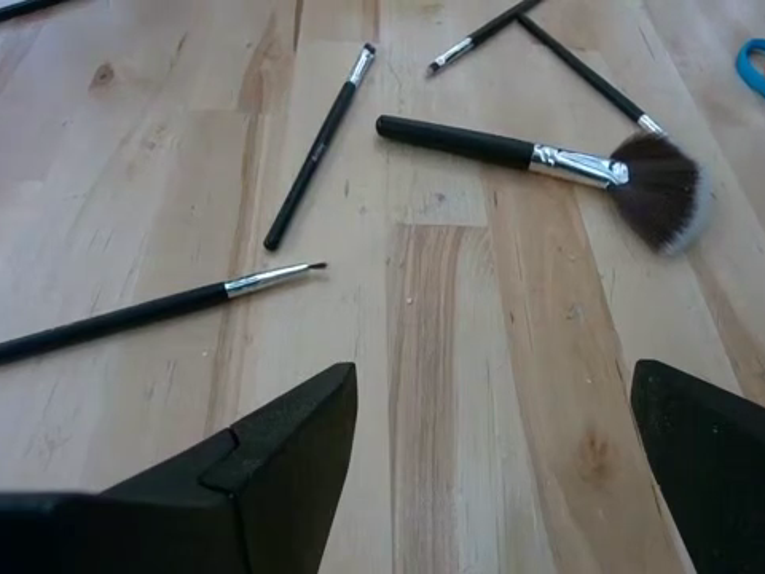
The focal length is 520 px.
In the end effector frame, the vertical misalignment between the approach axis and the fluffy black brush at 652,177 is 25 mm up.
The left/right displacement of the fluffy black brush at 652,177 relative to the tool tip is 79 mm right.
Depth-wise, along the approach, the fluffy black brush at 652,177 lies in front of the fingers by 135 mm.
